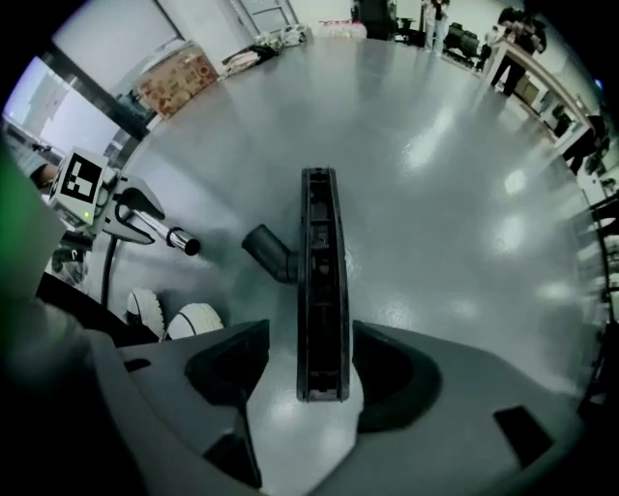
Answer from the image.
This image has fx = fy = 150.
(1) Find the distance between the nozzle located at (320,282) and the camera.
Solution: approx. 12.1 centimeters
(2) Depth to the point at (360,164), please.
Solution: approx. 23.5 centimeters
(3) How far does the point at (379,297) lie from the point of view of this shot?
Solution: approx. 18.7 centimeters
